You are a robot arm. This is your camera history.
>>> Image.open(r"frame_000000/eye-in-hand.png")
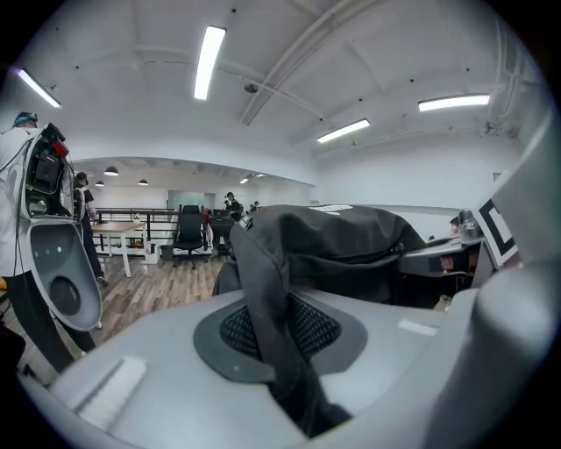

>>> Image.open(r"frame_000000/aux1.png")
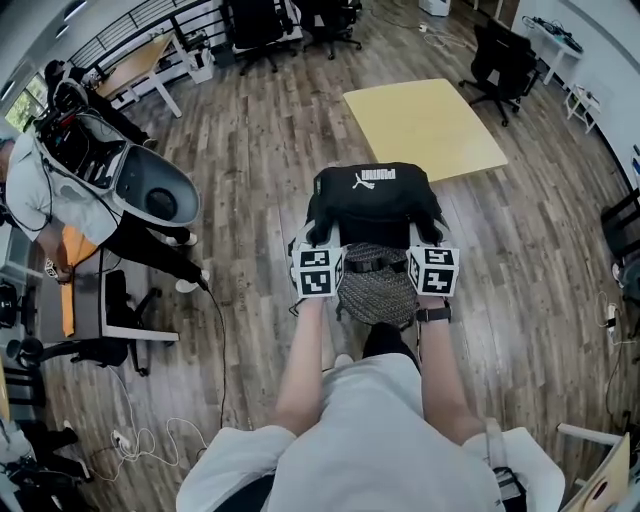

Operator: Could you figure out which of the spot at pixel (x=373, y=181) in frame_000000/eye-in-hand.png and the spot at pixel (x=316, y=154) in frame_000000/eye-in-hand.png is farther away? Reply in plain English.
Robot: The spot at pixel (x=316, y=154) in frame_000000/eye-in-hand.png is deeper.
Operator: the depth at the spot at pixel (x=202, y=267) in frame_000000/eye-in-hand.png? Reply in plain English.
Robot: It's 2.29 meters away.
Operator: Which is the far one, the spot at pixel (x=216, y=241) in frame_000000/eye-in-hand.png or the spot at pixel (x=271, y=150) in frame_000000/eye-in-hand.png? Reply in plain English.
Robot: The spot at pixel (x=271, y=150) in frame_000000/eye-in-hand.png lies farther out.
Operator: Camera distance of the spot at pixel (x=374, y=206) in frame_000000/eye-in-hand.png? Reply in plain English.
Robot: The depth is 3.19 meters.
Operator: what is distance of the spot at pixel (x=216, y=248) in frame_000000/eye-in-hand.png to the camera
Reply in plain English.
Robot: The camera is 2.57 meters from the spot at pixel (x=216, y=248) in frame_000000/eye-in-hand.png.
